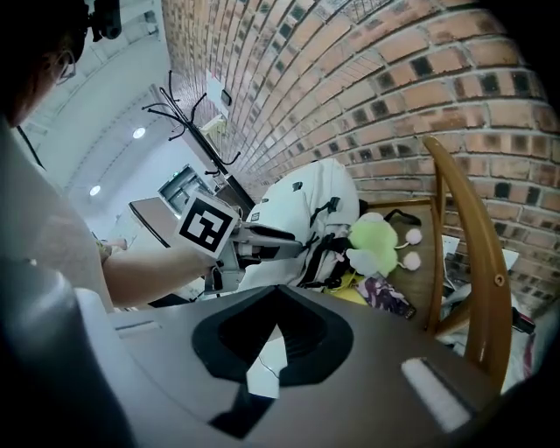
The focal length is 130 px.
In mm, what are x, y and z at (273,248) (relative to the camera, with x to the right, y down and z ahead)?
(-11, 42, 211)

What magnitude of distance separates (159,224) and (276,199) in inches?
91.42

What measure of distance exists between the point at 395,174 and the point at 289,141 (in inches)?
19.37

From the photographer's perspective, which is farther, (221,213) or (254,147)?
(254,147)

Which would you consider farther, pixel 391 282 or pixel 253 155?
pixel 253 155

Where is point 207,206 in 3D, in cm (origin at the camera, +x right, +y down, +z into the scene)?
(-8.2, -1.8, 13.9)

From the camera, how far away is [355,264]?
17.6 cm

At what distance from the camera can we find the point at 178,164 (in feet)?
13.741

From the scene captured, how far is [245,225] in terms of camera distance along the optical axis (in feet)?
0.774

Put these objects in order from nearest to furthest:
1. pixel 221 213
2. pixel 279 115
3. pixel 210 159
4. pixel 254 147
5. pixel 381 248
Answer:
pixel 221 213 → pixel 381 248 → pixel 279 115 → pixel 210 159 → pixel 254 147

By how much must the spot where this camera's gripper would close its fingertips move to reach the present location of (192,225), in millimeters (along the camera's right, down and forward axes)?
(-95, -49, 32)

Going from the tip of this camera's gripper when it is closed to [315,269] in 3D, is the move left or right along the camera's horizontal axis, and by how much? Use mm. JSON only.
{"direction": "right", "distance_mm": 70}

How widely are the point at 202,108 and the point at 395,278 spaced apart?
181.0 centimetres

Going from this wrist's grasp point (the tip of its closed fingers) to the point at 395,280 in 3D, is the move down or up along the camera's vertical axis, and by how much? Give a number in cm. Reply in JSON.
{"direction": "down", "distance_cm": 3.8}

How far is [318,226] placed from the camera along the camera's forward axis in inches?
11.09

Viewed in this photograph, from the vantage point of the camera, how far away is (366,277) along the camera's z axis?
170 mm

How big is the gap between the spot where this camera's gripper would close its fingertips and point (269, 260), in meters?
0.113

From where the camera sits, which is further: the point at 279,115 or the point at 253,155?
the point at 253,155

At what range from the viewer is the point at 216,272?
181mm

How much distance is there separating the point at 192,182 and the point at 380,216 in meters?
5.960

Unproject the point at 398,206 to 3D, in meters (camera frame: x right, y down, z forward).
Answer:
(0.285, -0.036, 0.253)

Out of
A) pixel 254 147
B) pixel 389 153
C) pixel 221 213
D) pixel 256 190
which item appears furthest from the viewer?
pixel 256 190

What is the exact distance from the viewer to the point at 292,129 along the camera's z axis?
52.2 centimetres

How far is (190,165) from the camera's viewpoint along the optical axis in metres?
4.387

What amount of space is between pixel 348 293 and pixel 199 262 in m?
0.229

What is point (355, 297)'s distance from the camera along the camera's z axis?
0.539 feet

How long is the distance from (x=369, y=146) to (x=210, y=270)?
0.523 meters
